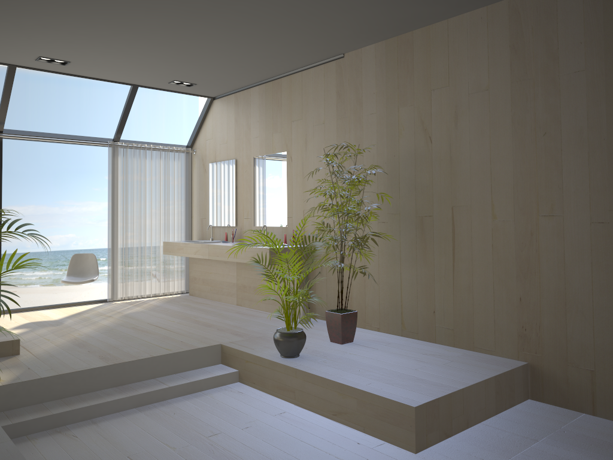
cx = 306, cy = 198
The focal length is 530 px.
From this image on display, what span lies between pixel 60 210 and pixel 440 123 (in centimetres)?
1432

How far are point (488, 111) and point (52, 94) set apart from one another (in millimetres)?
15079

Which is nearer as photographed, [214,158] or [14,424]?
[14,424]

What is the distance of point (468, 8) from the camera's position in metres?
4.27

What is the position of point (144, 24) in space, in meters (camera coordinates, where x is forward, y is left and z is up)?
(4.56, 1.39, 1.49)

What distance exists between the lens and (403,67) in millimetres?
4840

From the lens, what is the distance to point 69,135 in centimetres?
671

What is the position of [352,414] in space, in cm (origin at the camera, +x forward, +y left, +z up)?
(339, -30, -138)

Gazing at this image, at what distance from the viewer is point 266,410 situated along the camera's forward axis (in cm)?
372

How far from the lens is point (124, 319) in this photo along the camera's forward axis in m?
5.74

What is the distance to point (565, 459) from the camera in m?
2.93

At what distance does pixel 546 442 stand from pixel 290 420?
159 centimetres

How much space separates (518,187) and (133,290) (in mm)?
5099

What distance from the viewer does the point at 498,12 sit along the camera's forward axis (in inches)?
163

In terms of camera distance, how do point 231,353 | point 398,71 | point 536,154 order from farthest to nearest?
point 398,71 > point 231,353 > point 536,154

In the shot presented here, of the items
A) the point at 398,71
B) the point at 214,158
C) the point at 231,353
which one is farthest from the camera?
the point at 214,158

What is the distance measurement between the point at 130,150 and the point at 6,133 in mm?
1472

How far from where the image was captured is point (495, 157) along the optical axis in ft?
13.6

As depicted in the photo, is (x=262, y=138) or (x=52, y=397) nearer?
(x=52, y=397)

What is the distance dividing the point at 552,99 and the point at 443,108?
3.00 ft

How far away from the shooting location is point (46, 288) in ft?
51.5

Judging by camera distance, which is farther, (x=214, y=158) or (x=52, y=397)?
(x=214, y=158)

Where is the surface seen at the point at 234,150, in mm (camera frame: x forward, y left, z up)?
(6922, 934, 621)
